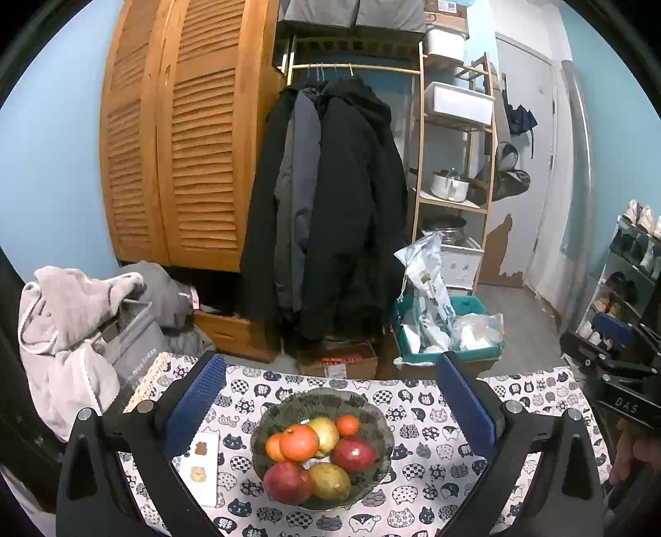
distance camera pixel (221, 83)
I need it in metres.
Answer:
0.534
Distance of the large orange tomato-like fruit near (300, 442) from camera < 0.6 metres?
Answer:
Yes.
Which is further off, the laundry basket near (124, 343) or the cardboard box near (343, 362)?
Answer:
cardboard box
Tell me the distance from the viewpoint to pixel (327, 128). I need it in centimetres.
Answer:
57.8
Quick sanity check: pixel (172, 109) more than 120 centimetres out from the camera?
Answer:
No.
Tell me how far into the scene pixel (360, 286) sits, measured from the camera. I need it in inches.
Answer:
30.8
